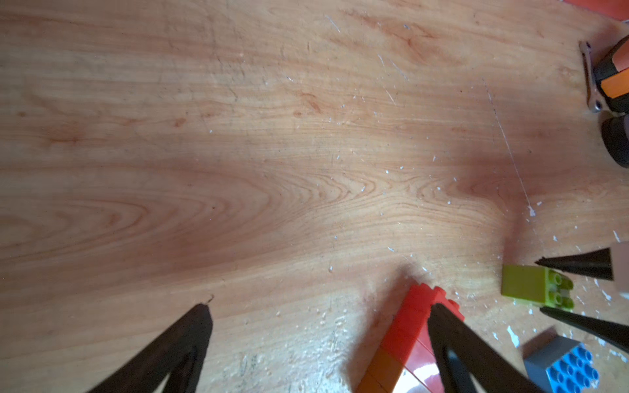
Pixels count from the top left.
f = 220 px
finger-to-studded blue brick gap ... 0.280 meters.
